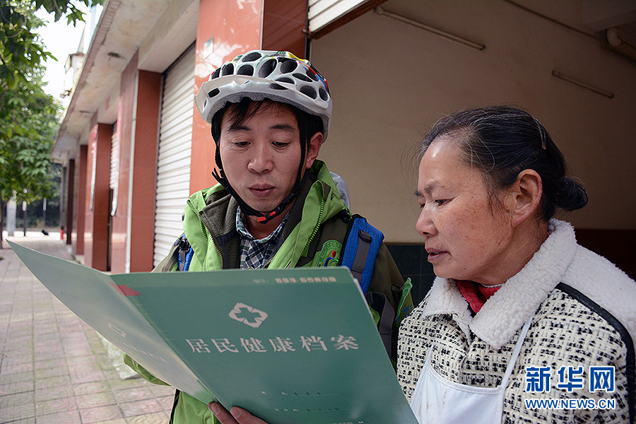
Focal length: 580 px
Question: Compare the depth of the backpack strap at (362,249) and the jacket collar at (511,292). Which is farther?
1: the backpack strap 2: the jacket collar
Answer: 1

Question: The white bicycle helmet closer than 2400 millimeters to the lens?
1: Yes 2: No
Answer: 1

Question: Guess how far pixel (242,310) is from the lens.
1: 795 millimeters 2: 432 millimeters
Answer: 1

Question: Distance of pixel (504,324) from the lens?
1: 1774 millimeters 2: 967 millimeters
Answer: 2

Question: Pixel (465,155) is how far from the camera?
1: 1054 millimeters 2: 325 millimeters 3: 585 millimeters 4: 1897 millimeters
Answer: 1

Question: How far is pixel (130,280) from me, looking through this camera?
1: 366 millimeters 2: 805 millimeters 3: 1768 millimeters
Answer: 2

